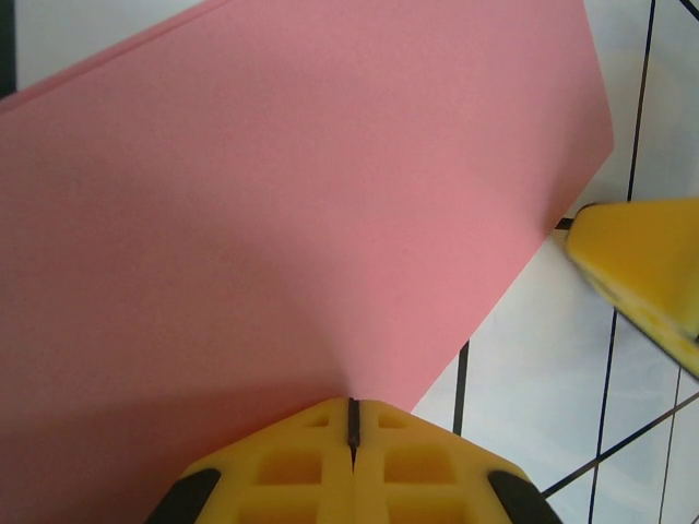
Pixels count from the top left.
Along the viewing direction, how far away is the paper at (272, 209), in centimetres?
around 8.0 centimetres
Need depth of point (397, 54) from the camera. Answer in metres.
around 0.093 metres
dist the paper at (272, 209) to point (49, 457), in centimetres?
around 5.2 centimetres
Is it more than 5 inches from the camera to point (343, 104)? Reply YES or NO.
NO
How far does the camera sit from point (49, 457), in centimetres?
around 6.3 centimetres
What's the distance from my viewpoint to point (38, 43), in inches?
around 2.2 inches
